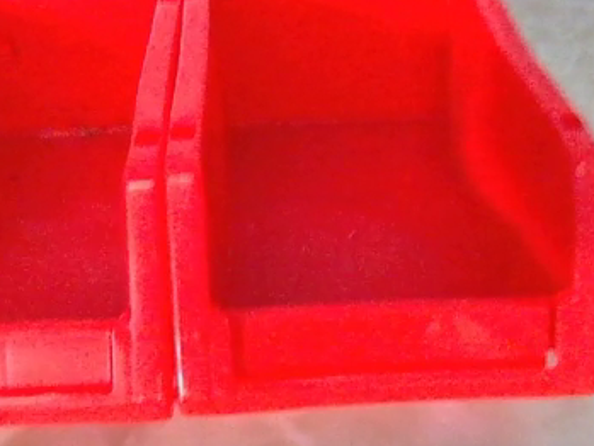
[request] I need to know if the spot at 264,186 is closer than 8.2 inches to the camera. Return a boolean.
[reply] false
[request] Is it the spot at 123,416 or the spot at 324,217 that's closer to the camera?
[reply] That's the spot at 123,416.
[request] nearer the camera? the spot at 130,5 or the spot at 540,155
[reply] The spot at 540,155.
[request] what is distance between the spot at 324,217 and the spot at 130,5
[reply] Looks like 4.6 inches.
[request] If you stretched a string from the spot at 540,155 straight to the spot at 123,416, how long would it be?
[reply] 5.7 inches or so.
